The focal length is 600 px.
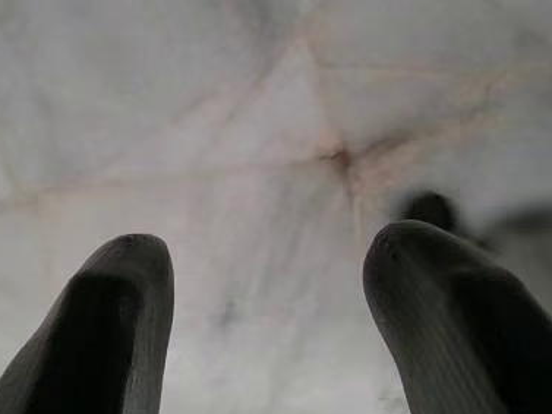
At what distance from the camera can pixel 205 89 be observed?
0.668 m

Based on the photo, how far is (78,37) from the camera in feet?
2.237

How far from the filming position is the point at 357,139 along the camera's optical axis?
2.139ft

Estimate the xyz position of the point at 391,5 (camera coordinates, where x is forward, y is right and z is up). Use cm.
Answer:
(63.8, 12.2, 21.5)

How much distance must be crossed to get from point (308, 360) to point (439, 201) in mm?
231

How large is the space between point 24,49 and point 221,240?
0.335m

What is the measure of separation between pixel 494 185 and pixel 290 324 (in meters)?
0.267

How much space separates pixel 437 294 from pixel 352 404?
64.0cm

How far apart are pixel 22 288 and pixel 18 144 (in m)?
0.181

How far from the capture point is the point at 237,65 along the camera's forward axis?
66.1cm

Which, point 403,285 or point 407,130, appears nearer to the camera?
point 403,285

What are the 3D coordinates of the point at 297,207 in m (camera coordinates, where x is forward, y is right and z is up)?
(0.665, 0.023, 0.000)

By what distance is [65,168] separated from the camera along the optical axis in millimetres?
696

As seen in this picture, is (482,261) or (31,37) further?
(31,37)

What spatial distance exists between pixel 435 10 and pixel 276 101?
19.2cm

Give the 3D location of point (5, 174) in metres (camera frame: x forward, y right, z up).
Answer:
(0.708, -0.337, 0.040)

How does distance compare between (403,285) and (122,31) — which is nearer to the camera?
(403,285)

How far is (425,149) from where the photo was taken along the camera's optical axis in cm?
64.4

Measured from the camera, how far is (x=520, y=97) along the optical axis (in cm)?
63.1

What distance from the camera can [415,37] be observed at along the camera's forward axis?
0.638 meters

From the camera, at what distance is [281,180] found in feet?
2.182
